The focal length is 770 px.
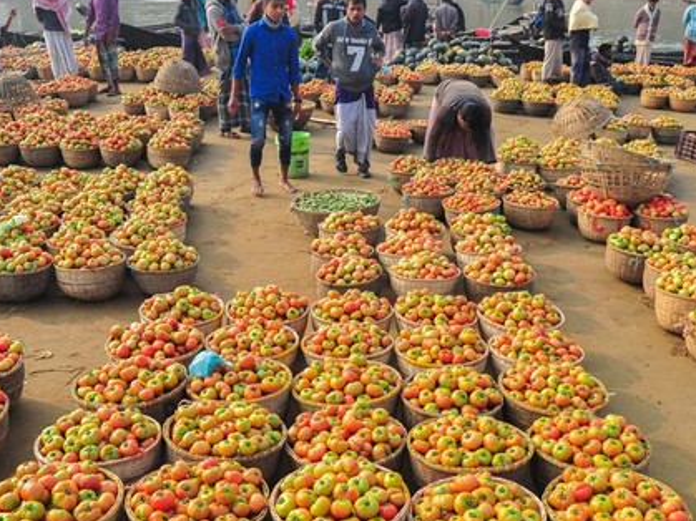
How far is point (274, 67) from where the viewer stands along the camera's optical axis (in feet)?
30.1

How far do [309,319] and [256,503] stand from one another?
2470 millimetres

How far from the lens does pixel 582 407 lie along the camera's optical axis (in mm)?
4735

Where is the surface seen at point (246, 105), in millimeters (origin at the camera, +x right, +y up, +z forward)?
(-1692, 2595, 12816)

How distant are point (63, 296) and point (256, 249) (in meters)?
2.07

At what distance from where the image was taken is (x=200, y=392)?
15.9 ft

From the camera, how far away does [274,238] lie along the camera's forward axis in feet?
28.5

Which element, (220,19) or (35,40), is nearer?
(220,19)

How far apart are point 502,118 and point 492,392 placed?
11.2 m

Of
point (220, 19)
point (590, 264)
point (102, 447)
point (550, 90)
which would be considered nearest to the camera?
point (102, 447)

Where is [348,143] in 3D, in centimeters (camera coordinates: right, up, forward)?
(0, 163, 1070)

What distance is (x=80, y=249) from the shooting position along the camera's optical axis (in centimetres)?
696

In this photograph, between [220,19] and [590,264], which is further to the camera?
[220,19]

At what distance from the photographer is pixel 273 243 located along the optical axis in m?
8.53

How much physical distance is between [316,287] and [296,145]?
379cm

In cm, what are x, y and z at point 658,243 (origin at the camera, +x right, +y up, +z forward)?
(300, 17, 740)

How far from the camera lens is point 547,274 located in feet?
25.6

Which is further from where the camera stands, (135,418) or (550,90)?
(550,90)

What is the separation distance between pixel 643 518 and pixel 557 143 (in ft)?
24.9

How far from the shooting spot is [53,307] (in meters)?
6.93

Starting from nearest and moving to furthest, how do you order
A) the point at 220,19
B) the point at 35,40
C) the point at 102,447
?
1. the point at 102,447
2. the point at 220,19
3. the point at 35,40

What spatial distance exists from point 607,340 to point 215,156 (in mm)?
7305

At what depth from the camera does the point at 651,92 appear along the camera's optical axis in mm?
15975
